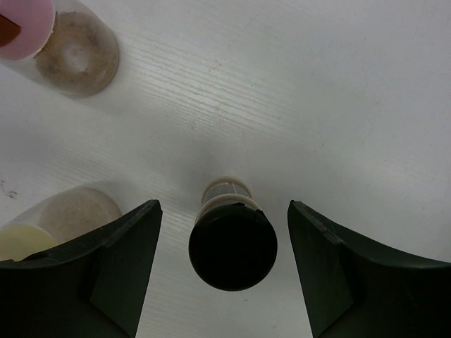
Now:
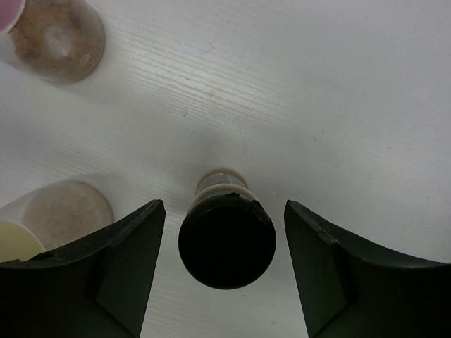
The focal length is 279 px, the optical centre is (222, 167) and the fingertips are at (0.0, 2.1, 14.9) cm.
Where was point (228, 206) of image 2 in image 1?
[234, 215]
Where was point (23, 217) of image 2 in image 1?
[39, 221]
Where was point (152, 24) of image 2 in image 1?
[163, 43]
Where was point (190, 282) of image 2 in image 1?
[195, 287]
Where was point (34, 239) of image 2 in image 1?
[53, 240]
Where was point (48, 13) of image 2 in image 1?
[68, 32]
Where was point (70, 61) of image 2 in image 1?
[86, 76]
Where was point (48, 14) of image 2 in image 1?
[68, 33]
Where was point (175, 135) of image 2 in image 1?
[182, 146]
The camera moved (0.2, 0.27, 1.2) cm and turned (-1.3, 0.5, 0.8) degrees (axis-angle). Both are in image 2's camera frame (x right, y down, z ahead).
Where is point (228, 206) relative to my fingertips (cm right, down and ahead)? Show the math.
Same point in image 1: (234, 215)
Lens distortion: small
With the camera's turn undone = (234, 215) rotated by (1.3, -0.5, -0.8) degrees = (232, 208)
Shift in x = 232 - 228 = 4 px, too small to triangulate
Estimated depth ≈ 11.1 cm
Right of the camera = (x - centre x) × depth / focal length = (228 - 222) × 11.1 / 279 = 0.2 cm
Down from the camera = (y - centre y) × depth / focal length = (206 - 167) × 11.1 / 279 = 1.6 cm
Offset = (right, down, depth) - fingertips = (0.2, 1.6, 11.1) - (0.0, 2.1, 14.9) = (0.2, -0.5, -3.8) cm
Between the fingers? no
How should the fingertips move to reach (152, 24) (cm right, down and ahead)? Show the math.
Same point in image 1: (163, 43)
Lens distortion: small
With the camera's turn undone = (163, 43) rotated by (1.3, -0.5, -0.8) degrees = (158, 36)
Shift in y = 36 - 24 = 12 px
Pixels from centre = 36 - 167 = -131 px
Depth = (focal length × move down - pixels from centre × move ahead) / shift = (279 × 0.27 - (-131) × 1.2) / 12 = (75.33 - (-157.2)) / 12 = 232.53 / 12 = 19.4 cm
Right of the camera = (x - centre x) × depth / focal length = (152 - 222) × 19.4 / 279 = -4.9 cm
Down from the camera = (y - centre y) × depth / focal length = (24 - 167) × 19.4 / 279 = -9.9 cm
Offset = (right, down, depth) - fingertips = (-4.9, -9.9, 19.4) - (0.0, 2.1, 14.9) = (-4.9, -12.0, 4.5) cm
Between the fingers? no
